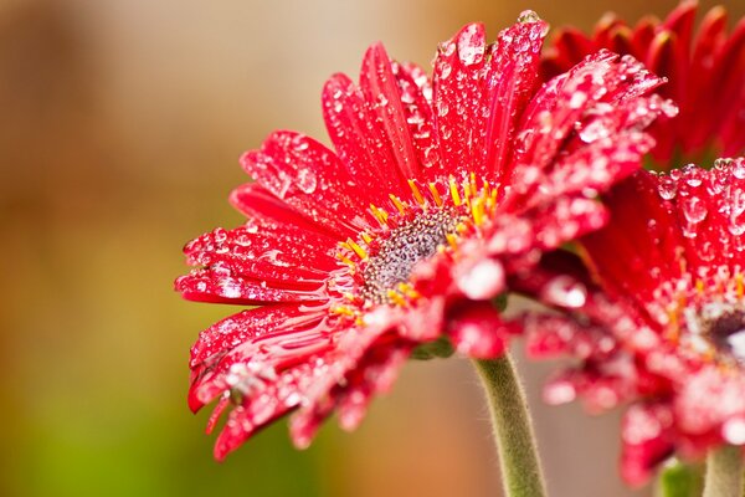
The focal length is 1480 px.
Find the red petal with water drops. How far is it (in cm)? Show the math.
Position in the image: (510, 91)
Edges: (492, 177), (524, 22)
Span in pixels = √((524 - 492)² + (177 - 22)²) = 158 px
Physical span ≈ 2.5 cm
Depth = focal length · physical span / span in pixels = 1480 · 2.5 / 158 = 23.4 cm
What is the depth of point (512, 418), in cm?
22.4
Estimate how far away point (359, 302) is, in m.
0.253
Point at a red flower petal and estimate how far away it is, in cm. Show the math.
Position in the image: (388, 108)
Edges: (369, 49), (410, 177)
Span in pixels = √((410 - 369)² + (177 - 49)²) = 134 px
Physical span ≈ 2.4 cm
Depth = focal length · physical span / span in pixels = 1480 · 2.4 / 134 = 26.5 cm
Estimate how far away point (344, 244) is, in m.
0.263
